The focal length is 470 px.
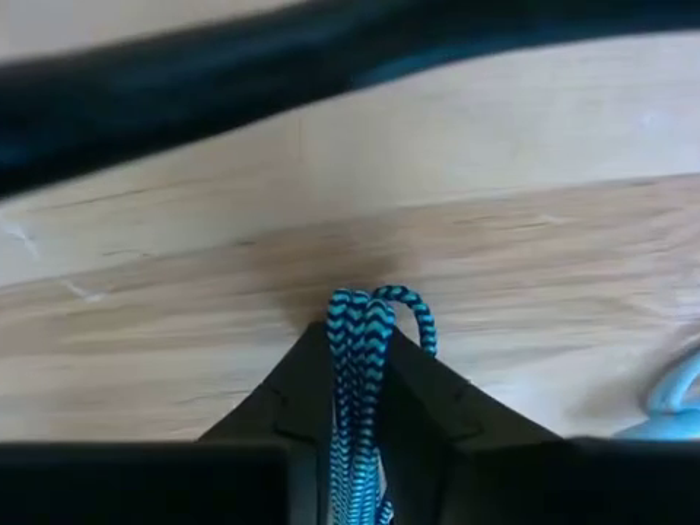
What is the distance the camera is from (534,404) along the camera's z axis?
0.484 feet

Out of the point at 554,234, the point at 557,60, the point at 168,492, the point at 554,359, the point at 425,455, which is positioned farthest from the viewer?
the point at 554,359

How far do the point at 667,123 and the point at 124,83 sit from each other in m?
0.111

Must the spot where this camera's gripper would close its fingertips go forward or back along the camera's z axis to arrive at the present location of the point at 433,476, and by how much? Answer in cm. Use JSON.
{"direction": "back", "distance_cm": 4.6}

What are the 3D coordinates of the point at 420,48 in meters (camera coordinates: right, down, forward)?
(0.013, -0.040, 0.090)

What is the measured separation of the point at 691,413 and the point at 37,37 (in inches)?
7.72

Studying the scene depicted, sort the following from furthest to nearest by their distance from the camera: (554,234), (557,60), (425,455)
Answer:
(554,234), (557,60), (425,455)

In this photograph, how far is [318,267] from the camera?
110mm

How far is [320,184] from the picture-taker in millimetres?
100

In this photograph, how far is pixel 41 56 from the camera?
78mm

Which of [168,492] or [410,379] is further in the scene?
[410,379]

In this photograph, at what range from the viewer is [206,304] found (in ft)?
0.359

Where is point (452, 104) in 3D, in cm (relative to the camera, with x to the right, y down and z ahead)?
(2.0, -3.2, 9.7)

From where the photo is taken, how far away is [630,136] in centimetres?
10.8

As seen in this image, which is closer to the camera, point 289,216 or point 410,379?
point 410,379

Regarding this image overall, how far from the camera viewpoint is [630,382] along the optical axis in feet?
0.491

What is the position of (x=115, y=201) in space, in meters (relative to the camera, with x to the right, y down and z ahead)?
(-0.048, -0.013, 0.094)

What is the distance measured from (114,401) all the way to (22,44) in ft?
0.283

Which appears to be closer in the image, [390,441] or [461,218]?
[390,441]

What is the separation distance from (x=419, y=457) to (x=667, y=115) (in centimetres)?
9.1

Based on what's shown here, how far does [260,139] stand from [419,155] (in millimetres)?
33

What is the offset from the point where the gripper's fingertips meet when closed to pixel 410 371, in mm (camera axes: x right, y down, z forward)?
(9, -2, -29)

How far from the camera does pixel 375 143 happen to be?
0.320ft

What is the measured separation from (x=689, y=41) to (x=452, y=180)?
5.2cm

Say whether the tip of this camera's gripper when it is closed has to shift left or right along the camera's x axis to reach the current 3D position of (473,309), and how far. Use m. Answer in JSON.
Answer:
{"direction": "right", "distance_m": 0.031}

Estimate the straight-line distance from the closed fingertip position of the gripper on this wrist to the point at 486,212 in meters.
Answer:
0.044

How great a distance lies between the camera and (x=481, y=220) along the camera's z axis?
0.366 ft
